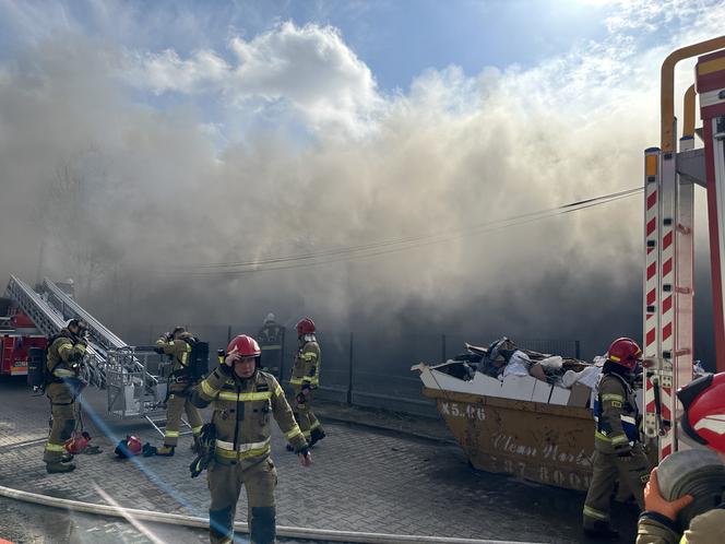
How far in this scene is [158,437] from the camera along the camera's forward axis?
302 inches

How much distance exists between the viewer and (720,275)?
2.25 metres

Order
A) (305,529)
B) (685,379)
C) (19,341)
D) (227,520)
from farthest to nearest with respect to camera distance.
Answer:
1. (19,341)
2. (305,529)
3. (227,520)
4. (685,379)

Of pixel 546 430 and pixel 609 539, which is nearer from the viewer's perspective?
pixel 609 539

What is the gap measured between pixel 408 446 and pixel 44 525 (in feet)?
16.4

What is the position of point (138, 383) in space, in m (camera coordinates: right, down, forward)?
(-3.80, 1.89, 8.17)

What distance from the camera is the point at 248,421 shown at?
363 cm

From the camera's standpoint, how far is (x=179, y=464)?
629cm

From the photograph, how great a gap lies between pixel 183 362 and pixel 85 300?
2185 centimetres

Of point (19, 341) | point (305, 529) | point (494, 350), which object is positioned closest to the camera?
point (305, 529)

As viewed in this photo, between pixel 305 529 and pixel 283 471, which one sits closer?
pixel 305 529

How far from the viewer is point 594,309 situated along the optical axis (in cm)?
1188

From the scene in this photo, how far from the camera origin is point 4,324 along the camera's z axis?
13.3m

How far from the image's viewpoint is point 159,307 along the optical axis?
22.0 meters

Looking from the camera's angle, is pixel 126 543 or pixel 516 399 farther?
pixel 516 399

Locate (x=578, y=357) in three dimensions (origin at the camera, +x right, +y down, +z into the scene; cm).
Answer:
(370, 147, 828)

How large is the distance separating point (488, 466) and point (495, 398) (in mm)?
1001

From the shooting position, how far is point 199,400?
3.68 m

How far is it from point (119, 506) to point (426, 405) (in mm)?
6179

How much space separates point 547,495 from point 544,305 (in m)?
7.89

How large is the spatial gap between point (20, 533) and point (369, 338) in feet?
34.7

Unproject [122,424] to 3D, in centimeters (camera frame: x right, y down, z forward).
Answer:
(-420, 267, 846)

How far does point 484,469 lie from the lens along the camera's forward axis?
6168 mm
